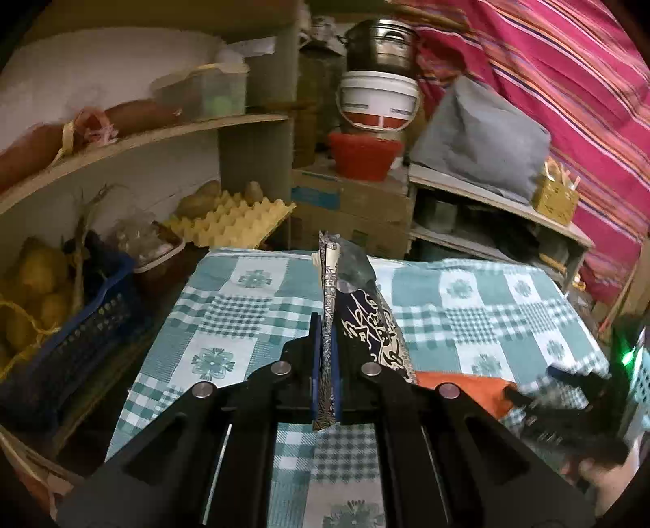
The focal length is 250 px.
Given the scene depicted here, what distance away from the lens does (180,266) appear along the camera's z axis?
1.373ft

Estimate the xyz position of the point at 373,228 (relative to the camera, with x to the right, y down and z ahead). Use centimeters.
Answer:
(13.6, -8.6, 68.9)

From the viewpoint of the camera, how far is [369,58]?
2.164ft

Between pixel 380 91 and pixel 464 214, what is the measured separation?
0.604 meters

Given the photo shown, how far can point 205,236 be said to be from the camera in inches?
21.32

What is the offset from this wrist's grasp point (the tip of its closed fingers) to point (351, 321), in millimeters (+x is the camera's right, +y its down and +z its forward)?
(13, -4, -12)

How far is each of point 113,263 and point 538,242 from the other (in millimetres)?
1210

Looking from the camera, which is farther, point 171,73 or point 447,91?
point 447,91

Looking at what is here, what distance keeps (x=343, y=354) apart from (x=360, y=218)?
2.074 feet

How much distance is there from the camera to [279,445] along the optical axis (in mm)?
171

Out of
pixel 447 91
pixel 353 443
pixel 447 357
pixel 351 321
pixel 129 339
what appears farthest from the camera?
pixel 447 91

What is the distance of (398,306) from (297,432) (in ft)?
0.701

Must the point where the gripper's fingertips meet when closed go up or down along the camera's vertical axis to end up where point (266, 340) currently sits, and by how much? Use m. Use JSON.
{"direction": "down", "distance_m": 0.058}

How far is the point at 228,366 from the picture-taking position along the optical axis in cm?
23.4

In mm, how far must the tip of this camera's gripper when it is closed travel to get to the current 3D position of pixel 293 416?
68

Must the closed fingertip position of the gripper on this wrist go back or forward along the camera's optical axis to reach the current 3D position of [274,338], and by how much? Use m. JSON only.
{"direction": "forward", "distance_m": 0.142}

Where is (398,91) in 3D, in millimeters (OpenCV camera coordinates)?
(257, -582, 709)

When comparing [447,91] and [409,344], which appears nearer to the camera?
[409,344]

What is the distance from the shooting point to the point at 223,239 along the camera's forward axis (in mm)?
533

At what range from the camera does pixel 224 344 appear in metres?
0.258

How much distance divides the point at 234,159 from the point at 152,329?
572 mm

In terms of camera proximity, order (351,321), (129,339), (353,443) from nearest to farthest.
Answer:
(351,321)
(353,443)
(129,339)

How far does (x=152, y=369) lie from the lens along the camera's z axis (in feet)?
0.692

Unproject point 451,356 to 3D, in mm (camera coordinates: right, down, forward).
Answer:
(152, 117, 257)

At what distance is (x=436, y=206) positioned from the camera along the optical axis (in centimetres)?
79.6

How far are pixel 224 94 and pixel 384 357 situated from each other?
0.563 meters

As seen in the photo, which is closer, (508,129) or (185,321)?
(185,321)
